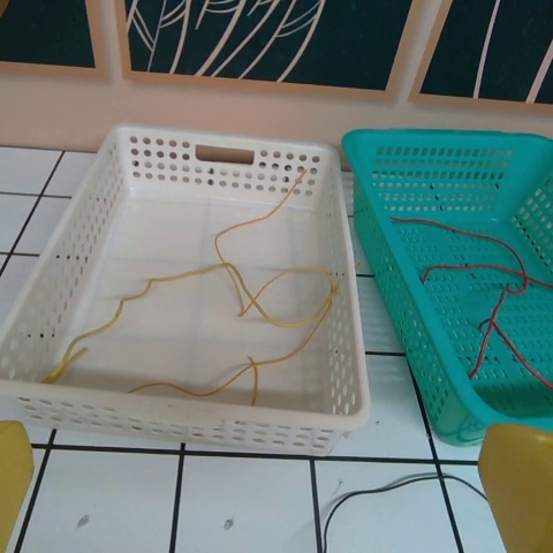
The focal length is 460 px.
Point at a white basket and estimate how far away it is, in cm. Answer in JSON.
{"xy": [144, 218], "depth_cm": 52.3}
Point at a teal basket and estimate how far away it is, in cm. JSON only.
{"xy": [500, 184], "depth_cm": 54.7}
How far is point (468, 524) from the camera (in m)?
0.326
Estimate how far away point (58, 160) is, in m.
0.590
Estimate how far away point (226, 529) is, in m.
0.311
